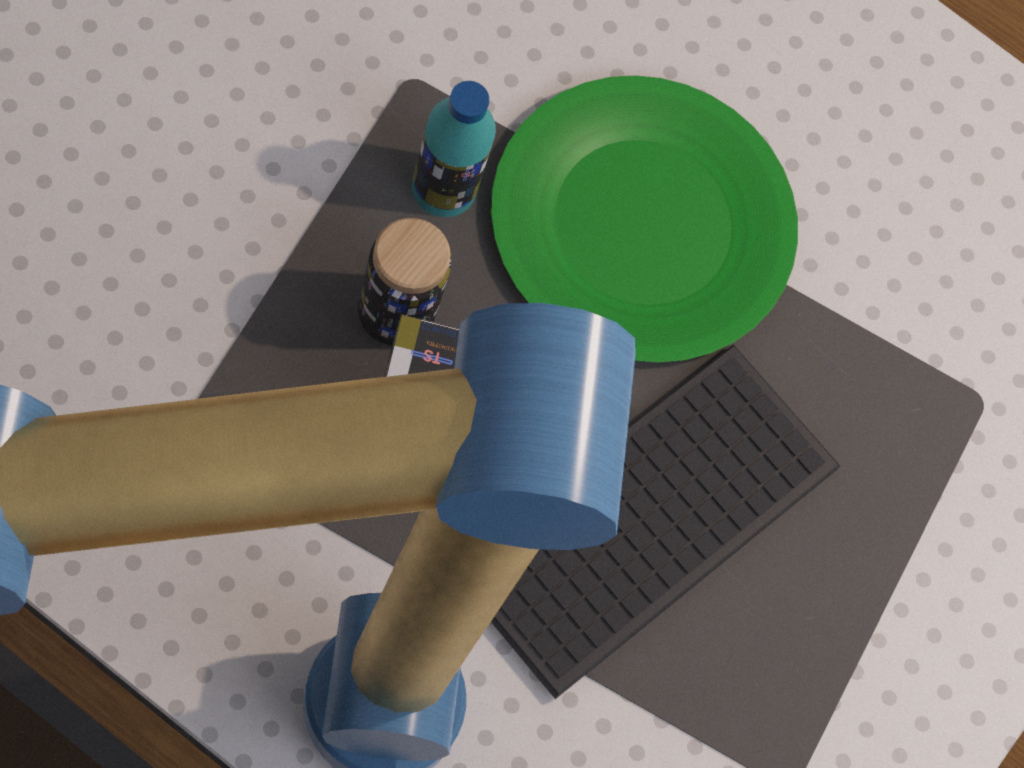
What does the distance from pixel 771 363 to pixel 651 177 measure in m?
0.185

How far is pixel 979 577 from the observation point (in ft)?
6.392

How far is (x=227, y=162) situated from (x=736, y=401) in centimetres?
45.2

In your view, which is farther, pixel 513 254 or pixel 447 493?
pixel 513 254

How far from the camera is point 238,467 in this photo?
120.7 centimetres

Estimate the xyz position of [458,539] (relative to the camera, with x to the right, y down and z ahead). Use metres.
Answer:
(-0.029, 0.085, 1.331)

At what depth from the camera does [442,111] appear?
1.867 m

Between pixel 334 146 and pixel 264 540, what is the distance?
13.35 inches

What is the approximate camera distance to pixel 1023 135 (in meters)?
2.093

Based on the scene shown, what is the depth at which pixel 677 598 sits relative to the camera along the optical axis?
188.9cm

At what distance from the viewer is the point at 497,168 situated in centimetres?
198.9

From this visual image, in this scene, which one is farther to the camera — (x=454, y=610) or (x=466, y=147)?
(x=466, y=147)

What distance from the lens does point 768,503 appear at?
1.922m

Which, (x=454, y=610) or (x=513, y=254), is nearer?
(x=454, y=610)

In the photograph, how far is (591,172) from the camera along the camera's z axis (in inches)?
79.25

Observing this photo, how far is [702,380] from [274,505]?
789 millimetres

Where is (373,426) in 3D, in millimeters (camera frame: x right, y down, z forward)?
(-68, 21, 1207)

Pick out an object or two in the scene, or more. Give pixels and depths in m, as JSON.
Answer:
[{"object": "plate", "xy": [647, 213], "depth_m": 2.008}, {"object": "jar", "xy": [403, 277], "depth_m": 1.826}]
